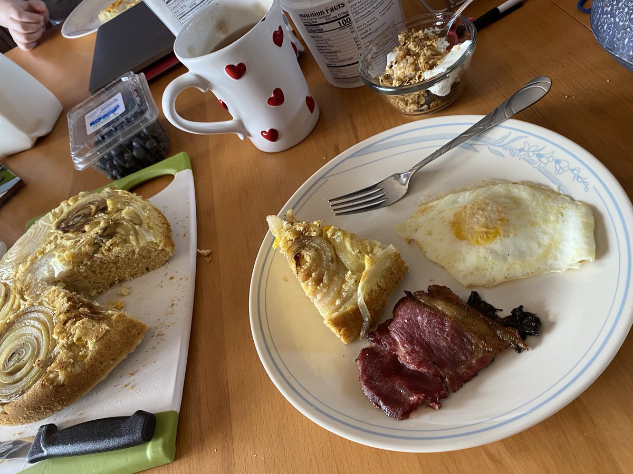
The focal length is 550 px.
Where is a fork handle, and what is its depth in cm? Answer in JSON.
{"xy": [496, 116], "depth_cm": 37.6}
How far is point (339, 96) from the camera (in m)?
0.506
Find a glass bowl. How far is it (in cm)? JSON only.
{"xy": [430, 85], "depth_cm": 39.6}
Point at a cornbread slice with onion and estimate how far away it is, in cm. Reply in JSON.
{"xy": [339, 272], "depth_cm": 35.6}
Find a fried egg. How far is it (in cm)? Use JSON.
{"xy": [502, 234], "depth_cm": 33.6}
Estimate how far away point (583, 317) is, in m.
0.292
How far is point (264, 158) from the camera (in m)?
0.494
